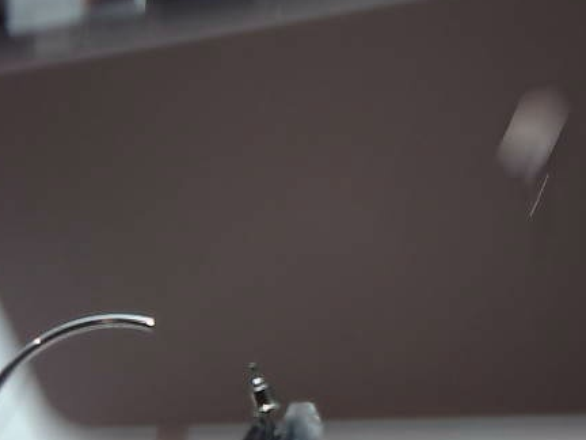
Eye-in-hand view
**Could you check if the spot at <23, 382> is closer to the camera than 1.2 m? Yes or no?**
yes

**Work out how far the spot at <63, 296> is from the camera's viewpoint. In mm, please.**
470 mm

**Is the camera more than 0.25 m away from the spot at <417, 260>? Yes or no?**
yes

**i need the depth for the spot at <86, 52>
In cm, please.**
37.4 cm

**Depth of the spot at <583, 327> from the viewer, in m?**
0.406 m

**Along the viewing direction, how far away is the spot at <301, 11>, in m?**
0.342 m

